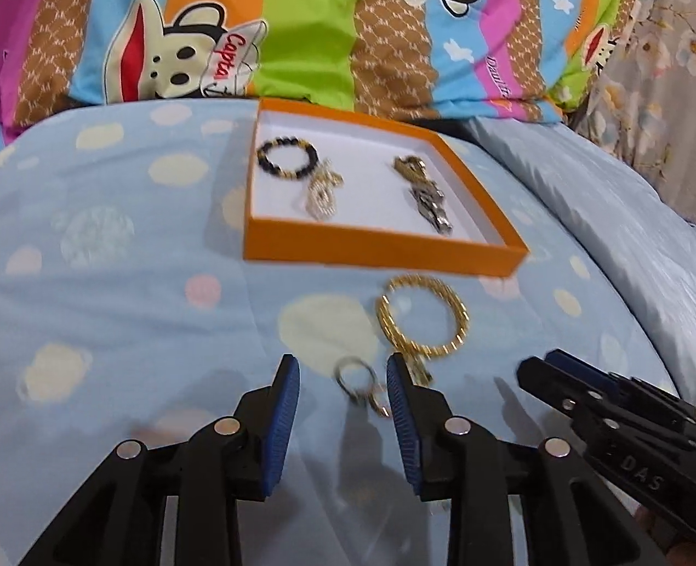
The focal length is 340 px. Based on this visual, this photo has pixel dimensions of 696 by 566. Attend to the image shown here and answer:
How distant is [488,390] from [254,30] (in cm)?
47.5

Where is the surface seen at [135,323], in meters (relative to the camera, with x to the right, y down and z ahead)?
(-0.107, 0.021, 0.145)

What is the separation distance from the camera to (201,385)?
0.138 m

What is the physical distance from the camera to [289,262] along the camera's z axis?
0.200 metres

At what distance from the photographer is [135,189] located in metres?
0.204

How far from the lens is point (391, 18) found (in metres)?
0.423

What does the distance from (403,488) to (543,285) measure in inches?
8.85

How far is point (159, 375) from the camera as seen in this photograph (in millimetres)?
133

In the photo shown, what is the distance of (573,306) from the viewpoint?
0.264m

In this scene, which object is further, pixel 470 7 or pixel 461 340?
pixel 470 7

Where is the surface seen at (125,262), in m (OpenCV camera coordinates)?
(-0.128, -0.011, 0.164)

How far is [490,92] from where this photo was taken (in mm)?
524

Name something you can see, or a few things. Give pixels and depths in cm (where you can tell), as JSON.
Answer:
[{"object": "bedspread", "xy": [95, 302], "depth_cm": 14.2}, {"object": "orange box", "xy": [380, 242], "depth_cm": 20.1}, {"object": "gold bangle", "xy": [421, 321]}]

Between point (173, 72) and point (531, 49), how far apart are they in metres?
0.752

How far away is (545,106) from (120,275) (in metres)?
0.935

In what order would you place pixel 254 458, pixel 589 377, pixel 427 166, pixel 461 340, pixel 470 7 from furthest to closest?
pixel 470 7
pixel 427 166
pixel 461 340
pixel 589 377
pixel 254 458

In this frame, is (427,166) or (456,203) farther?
(427,166)

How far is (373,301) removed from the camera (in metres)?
0.199
